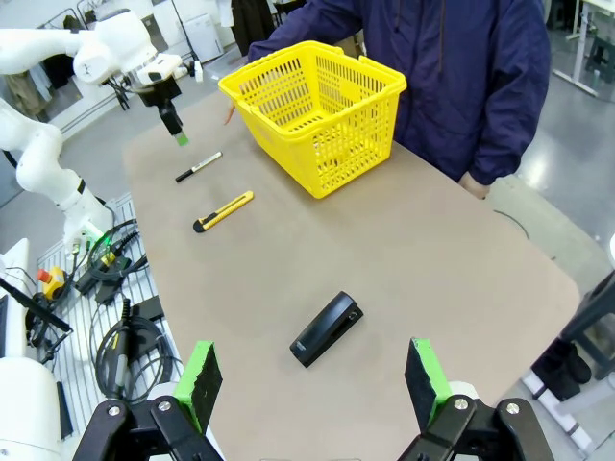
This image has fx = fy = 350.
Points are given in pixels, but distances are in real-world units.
Can you estimate how far pixel column 12, row 227 is from pixel column 365, row 391? 401.9 centimeters
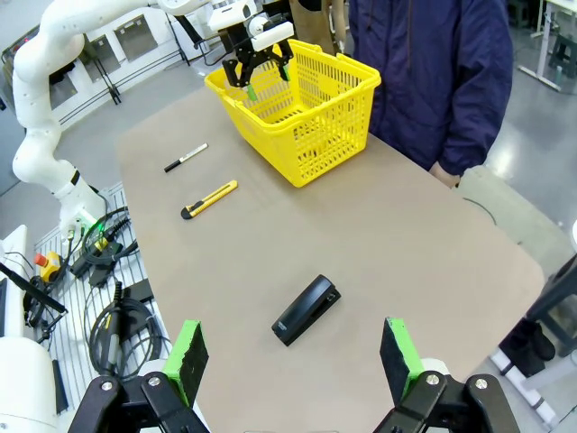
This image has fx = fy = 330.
Can you estimate how far pixel column 549, row 336 is from pixel column 318, row 318? 131.1 centimeters
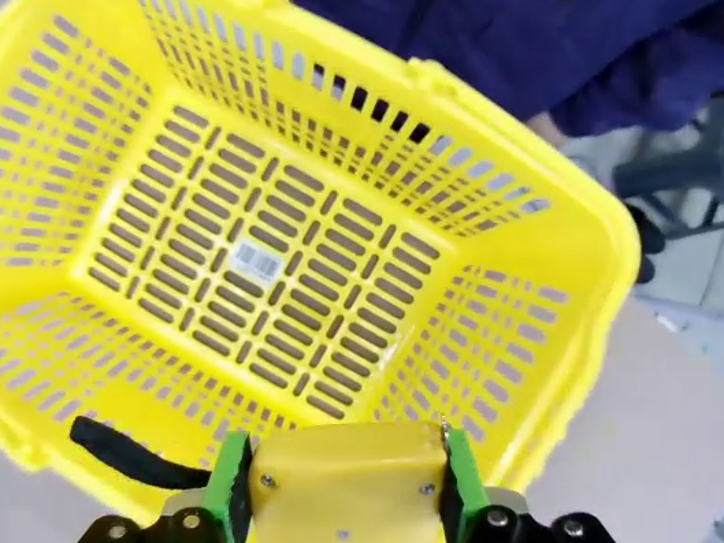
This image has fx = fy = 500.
Can you estimate how far pixel column 683, row 439 is from pixel column 88, row 188? 61.7 centimeters
